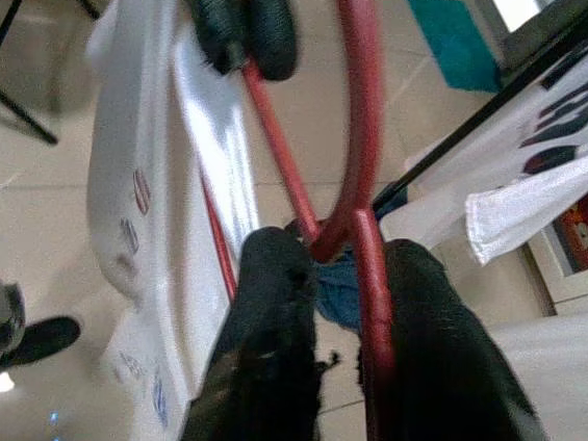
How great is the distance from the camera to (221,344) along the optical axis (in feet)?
0.215

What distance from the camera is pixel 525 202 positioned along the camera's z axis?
19.29 inches

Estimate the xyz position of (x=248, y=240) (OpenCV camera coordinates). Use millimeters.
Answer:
(-10, 4, 90)

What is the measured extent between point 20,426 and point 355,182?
85.7 centimetres

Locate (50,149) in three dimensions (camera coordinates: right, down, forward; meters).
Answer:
(-0.520, -0.153, 0.908)

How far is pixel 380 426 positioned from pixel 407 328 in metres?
0.016

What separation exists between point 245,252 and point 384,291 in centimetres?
2.9

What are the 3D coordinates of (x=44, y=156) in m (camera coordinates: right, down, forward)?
(-0.527, -0.136, 0.897)

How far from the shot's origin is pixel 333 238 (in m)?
0.084

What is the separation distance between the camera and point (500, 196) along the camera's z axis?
1.691ft

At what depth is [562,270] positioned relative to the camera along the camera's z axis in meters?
1.161

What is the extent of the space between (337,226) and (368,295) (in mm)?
16

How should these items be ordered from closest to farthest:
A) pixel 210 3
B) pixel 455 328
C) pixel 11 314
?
pixel 455 328 < pixel 210 3 < pixel 11 314

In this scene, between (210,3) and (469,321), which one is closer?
(469,321)

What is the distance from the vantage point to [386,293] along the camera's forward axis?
0.071 meters

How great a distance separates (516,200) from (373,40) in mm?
505

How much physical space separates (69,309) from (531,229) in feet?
2.600

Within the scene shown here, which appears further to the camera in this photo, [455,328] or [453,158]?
[453,158]

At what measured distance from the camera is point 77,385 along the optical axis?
2.479ft

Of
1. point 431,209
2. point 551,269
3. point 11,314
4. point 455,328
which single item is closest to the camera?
point 455,328

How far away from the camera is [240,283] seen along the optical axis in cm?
7.6

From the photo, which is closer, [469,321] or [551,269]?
[469,321]

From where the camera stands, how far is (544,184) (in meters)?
0.473
